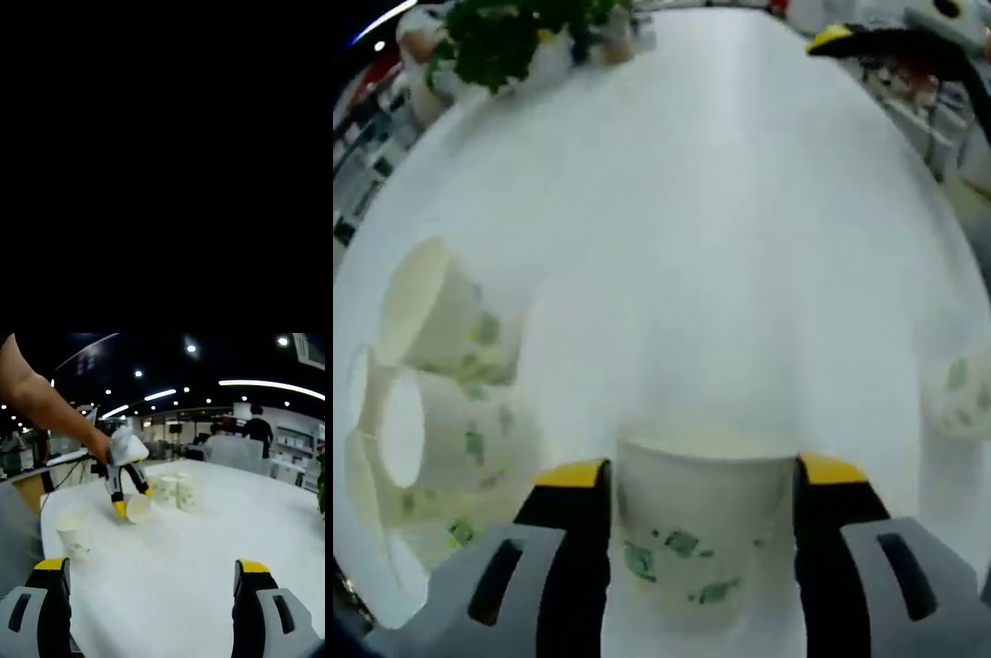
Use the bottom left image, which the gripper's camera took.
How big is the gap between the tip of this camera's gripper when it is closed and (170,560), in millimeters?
127

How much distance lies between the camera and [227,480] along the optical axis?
0.70 m

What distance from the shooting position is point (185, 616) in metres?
0.14

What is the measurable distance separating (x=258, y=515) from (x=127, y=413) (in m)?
6.12

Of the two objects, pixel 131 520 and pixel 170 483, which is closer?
pixel 131 520

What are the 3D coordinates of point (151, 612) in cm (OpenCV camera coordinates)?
(-1.1, 15.6, 14.4)

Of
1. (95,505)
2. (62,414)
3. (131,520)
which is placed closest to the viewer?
(62,414)

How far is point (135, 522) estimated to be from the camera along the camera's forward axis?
34.5cm

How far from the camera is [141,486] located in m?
0.37

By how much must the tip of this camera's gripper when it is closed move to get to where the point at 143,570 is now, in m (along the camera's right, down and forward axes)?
(-0.029, 0.069, 0.088)

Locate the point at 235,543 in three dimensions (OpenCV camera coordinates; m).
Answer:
(0.162, 0.104, 0.270)

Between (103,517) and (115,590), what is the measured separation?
0.23m

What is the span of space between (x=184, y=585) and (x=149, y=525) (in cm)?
18.3

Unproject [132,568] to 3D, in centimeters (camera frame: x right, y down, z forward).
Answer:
(-4.8, 12.5, 21.7)

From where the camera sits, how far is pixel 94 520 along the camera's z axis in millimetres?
352

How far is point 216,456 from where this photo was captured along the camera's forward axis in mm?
1143

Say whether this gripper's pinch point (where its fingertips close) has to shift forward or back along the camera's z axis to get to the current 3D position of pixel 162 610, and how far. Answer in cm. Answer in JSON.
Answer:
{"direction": "forward", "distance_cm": 2.0}

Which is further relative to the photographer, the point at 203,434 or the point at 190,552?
the point at 203,434

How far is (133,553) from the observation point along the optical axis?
25.2 cm

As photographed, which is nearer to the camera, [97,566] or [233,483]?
[97,566]

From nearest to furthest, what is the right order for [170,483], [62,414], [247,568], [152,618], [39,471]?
1. [247,568]
2. [152,618]
3. [62,414]
4. [170,483]
5. [39,471]

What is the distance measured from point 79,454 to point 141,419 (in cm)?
549.6

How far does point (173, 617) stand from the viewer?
136 mm

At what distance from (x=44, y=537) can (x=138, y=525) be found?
0.830 feet

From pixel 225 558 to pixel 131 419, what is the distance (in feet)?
20.29

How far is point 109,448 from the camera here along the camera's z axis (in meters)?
0.29

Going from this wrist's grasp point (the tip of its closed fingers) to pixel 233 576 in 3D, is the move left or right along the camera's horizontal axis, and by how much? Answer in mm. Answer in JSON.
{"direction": "right", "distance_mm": 123}
